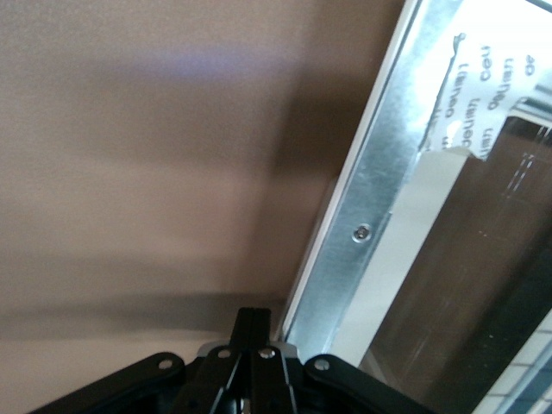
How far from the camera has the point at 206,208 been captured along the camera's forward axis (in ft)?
0.437

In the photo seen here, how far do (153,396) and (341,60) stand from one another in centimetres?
12.6

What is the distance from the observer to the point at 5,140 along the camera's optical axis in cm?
10.6

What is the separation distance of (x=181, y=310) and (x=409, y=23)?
140 mm

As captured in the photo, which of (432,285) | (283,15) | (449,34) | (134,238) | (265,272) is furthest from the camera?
(432,285)

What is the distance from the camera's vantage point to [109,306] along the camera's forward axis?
0.466 ft

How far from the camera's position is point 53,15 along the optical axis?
3.77 inches

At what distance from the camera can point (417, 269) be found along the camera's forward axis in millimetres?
174

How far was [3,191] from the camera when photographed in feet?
0.369

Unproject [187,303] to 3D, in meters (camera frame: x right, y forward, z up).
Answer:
(-0.042, 0.151, -0.044)

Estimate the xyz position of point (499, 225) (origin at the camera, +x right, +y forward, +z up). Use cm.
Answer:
(11.5, 17.2, -0.9)

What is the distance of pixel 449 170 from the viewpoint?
4.27 inches

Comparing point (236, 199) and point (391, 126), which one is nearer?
point (391, 126)

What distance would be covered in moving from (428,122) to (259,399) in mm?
88

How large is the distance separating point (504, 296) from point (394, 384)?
86 mm

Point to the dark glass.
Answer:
[470,288]

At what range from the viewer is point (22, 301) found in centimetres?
13.1
